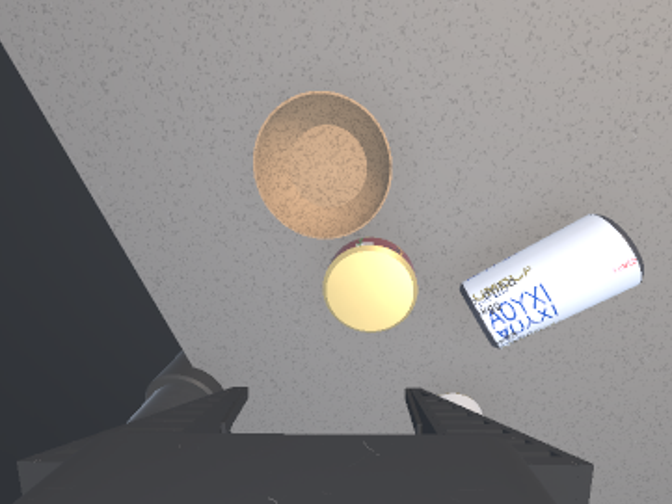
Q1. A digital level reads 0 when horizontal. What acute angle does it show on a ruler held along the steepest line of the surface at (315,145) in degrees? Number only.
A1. 0

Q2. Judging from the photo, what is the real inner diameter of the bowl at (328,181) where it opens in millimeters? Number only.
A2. 106

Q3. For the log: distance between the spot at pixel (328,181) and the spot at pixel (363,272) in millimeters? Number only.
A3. 85

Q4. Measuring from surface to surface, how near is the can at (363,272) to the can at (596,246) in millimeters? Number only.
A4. 37

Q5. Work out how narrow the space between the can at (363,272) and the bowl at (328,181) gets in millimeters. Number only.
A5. 14

